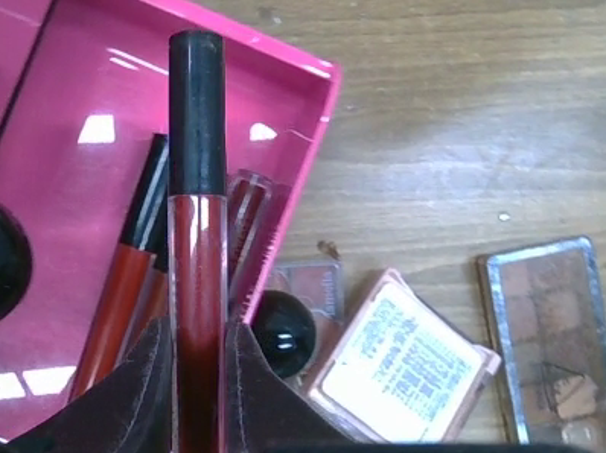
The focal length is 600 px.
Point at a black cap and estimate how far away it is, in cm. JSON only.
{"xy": [197, 69], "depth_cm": 12.8}
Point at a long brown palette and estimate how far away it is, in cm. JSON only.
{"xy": [541, 289], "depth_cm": 27.4}
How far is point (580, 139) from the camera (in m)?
0.282
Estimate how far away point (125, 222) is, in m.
0.198
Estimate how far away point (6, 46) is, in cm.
13.5
